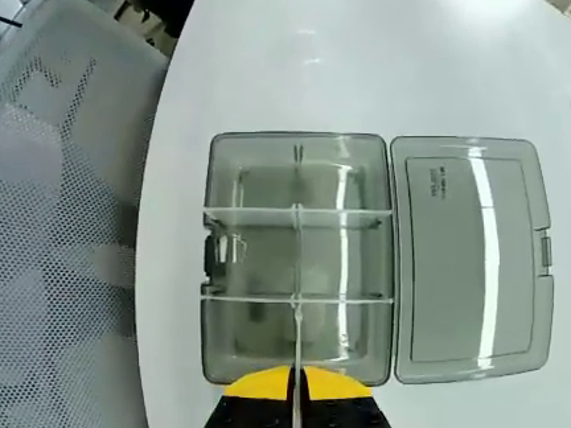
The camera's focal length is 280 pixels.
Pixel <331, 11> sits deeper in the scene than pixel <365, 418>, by 8.0 inches.
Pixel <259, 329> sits 7.5 inches from the camera.
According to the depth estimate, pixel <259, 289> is 7.8 inches from the camera.
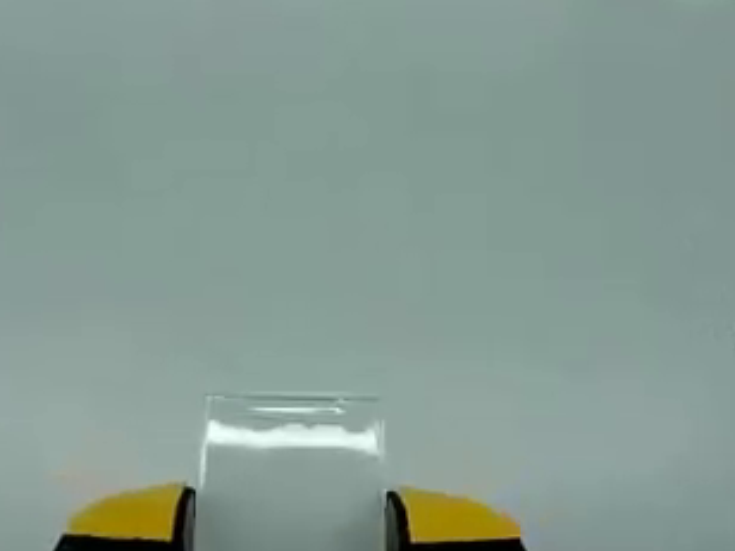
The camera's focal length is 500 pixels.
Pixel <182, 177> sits 6.5 inches from the camera.
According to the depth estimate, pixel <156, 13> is 8.6 inches from the camera.
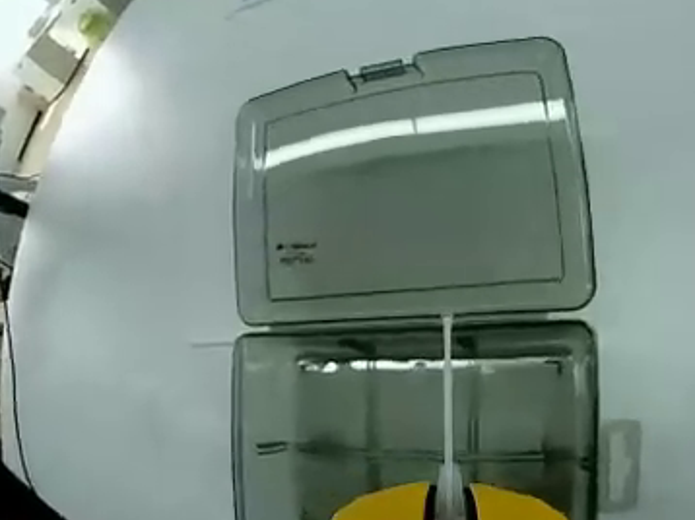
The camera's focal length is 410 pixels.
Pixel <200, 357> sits 10.4 inches from the camera.
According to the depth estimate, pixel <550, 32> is 9.1 inches from the camera.
